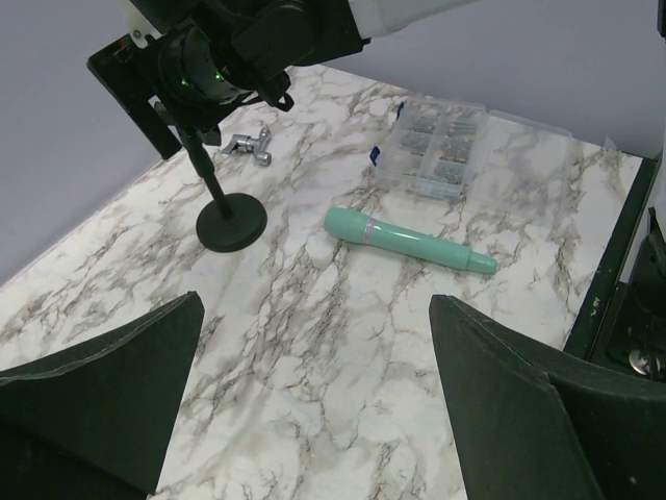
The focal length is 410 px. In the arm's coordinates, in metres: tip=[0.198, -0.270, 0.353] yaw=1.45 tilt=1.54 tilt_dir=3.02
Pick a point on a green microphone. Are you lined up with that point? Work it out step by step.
Green microphone: at (352, 226)
Spot straight below the gripper: (364, 475)
Gap right in the picture ≈ 0.000 m
Gap up in the picture ≈ 0.295 m
Picture right, in the arm's axes = (cos(yaw), sin(yaw)) = (cos(1.45), sin(1.45)) = (0.121, 0.993)
Picture up, in the arm's axes = (-sin(yaw), cos(yaw)) = (-0.993, 0.121)
Move = gap right * picture right + gap up * picture up = 0.000 * (0.121, 0.993) + 0.295 * (-0.993, 0.121) = (-0.293, 0.036) m
Goal = tip + move = (0.198, -0.270) + (-0.293, 0.036) = (-0.095, -0.234) m
Length of the move = sqrt((-0.293)^2 + 0.036^2) = 0.295 m
Lined up (within 0.02 m)? 0.295 >= 0.02, so no
